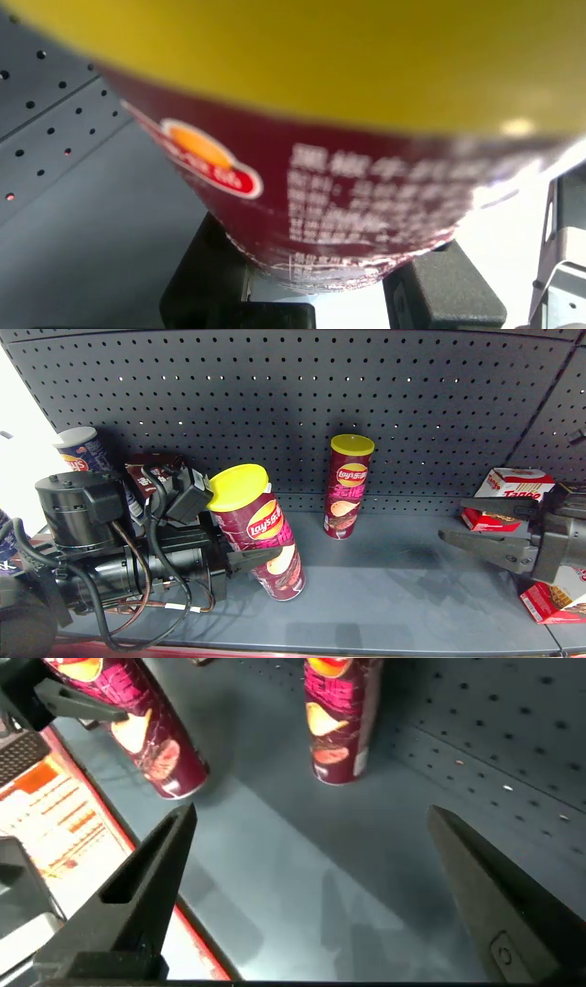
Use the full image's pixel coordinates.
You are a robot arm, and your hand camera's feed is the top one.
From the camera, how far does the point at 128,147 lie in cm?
27.4

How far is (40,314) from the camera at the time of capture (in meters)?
0.193

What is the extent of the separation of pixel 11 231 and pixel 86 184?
58 mm

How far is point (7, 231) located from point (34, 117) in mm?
86

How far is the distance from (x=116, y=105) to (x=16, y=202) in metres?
0.103

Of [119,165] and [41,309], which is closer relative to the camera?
[41,309]

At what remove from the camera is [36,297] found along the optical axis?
199 mm

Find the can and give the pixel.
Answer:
(346, 186)

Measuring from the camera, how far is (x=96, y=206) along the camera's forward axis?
24.1 centimetres

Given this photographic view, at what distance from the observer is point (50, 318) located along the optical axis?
19.3 cm

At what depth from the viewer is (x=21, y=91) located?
0.661ft

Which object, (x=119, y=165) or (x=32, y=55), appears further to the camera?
(x=119, y=165)

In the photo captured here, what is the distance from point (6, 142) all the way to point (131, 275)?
0.400 feet

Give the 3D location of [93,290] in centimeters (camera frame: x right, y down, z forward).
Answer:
(-13.3, 8.4, 20.6)

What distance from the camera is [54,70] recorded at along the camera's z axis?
212 millimetres

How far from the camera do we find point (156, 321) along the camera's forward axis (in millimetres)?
199

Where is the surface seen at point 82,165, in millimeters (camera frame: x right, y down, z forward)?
(-175, 0, 259)
